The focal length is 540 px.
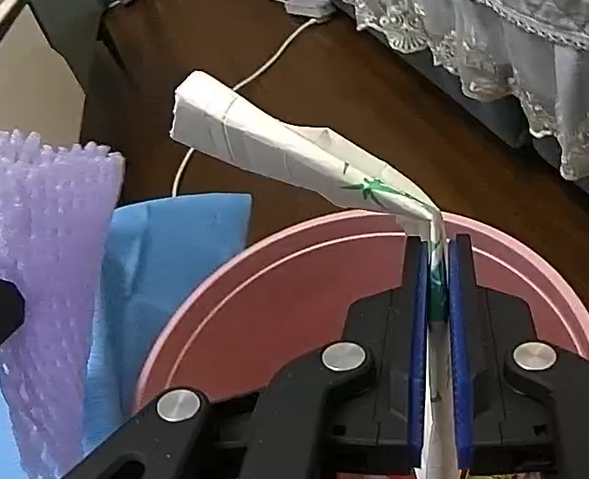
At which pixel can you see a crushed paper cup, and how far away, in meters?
(298, 147), 0.114 meters

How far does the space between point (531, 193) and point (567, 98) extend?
0.832 ft

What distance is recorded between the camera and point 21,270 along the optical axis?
0.170 m

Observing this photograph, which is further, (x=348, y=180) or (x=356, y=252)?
(x=356, y=252)

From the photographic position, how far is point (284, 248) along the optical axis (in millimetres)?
329

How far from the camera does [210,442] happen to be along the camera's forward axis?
75 mm

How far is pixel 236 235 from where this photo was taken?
0.465 meters

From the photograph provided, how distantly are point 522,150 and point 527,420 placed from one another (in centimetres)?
65.7

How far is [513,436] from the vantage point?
0.066 meters

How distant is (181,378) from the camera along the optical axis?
318 mm

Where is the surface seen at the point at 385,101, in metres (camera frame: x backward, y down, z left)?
(-0.845, -0.227, -0.148)

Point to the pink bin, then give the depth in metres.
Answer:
[229,337], 0.340 metres

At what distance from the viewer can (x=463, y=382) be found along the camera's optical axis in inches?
3.01

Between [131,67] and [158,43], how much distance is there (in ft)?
0.377

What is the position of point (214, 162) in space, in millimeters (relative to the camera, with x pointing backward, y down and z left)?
(-926, -129, 142)

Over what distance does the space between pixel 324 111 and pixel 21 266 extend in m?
0.779

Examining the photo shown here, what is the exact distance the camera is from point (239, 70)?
3.701 ft

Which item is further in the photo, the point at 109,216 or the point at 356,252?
the point at 356,252

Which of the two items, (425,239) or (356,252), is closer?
(425,239)
